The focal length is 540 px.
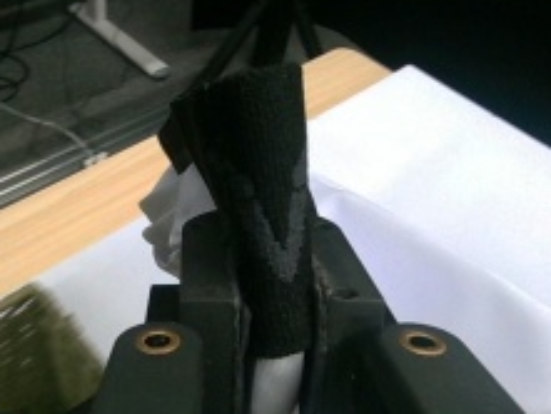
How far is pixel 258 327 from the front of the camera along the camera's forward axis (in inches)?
3.21

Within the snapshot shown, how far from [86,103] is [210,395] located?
5.363 ft

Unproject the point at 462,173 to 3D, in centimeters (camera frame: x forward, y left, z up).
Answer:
(61.6, -19.9, 3.6)

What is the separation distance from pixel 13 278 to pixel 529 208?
0.513m

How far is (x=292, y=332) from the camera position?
0.081 meters

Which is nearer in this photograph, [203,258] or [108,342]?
[203,258]

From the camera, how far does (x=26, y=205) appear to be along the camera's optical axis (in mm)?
484

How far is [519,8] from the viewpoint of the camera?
1.285 metres

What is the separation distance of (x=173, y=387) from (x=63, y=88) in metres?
1.712

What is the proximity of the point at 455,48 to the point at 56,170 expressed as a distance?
1.074 m

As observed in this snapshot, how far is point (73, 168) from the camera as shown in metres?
1.386

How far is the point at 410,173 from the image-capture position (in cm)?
59.9

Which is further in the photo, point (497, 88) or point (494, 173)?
point (497, 88)

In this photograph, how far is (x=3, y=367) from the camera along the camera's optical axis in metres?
0.295

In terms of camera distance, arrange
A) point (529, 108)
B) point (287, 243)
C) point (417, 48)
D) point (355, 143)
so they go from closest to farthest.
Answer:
point (287, 243)
point (355, 143)
point (529, 108)
point (417, 48)

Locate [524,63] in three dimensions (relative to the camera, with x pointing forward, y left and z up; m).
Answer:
(1.318, -0.561, 0.326)

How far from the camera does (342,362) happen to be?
0.080m
